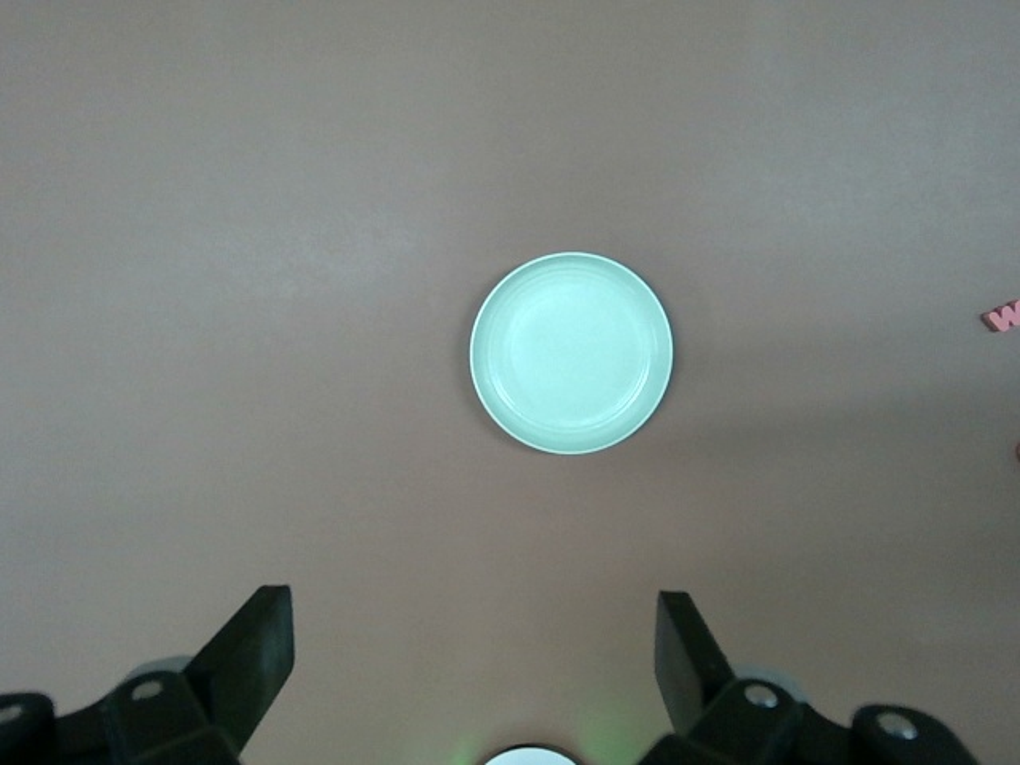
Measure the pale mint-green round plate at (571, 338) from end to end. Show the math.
True size ≈ 19.9 cm
Endpoints: (571, 252), (571, 453)
Size in pixels = 453 − 252 = 201 px
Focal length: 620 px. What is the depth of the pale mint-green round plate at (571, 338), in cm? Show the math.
Depth = focal length × true size ÷ size in pixels = 620 × 19.9 ÷ 201 = 61.4 cm
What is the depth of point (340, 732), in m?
0.702
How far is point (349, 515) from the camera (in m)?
0.661
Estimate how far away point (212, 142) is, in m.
0.599
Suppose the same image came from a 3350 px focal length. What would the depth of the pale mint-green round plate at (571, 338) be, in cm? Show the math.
Depth = focal length × true size ÷ size in pixels = 3350 × 19.9 ÷ 201 = 331.7 cm
